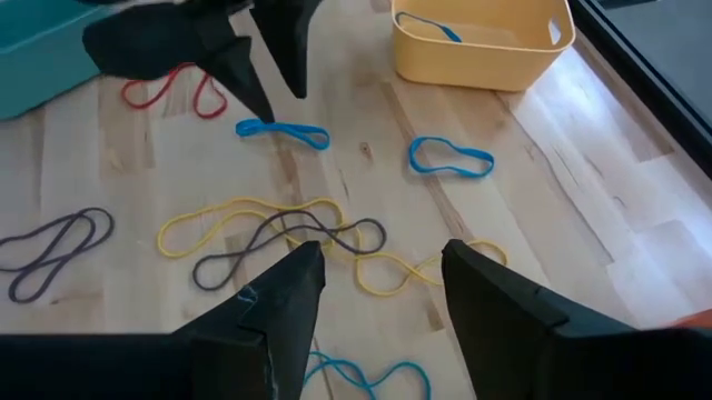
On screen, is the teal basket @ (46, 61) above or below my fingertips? above
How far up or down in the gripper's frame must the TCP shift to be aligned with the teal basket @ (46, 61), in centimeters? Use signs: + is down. -5.6
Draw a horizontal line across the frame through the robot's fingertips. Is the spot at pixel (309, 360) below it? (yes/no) yes
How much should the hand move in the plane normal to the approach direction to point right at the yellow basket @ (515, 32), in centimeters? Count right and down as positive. (15.5, -8.4)
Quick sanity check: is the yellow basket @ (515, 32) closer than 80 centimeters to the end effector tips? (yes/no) yes
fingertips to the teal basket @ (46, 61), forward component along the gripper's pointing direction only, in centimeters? 21.8
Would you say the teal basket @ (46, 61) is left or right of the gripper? left
